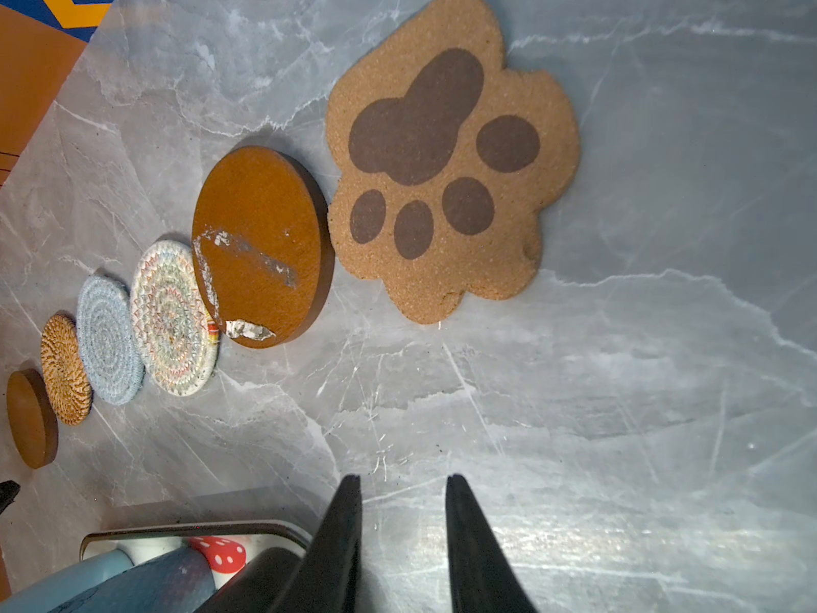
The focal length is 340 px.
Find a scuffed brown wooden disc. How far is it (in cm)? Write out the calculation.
Position in the image: (262, 248)
Edges: (244, 147), (278, 343)
Apparent span = √((278 − 244)² + (343 − 147)²) = 199 px
Real span ≈ 10.6 cm
Depth = focal length × real span ÷ apparent span = 340 × 10.6 ÷ 199 = 18.1 cm
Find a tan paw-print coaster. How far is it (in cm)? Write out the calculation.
Position in the image: (453, 137)
Edges: (343, 264), (549, 75)
Apparent span = √((549 − 343)² + (264 − 75)²) = 280 px
Real span ≈ 11.5 cm
Depth = focal length × real span ÷ apparent span = 340 × 11.5 ÷ 280 = 14.0 cm
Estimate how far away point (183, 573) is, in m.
0.248
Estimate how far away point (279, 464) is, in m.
0.221
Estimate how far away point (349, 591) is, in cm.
7.1
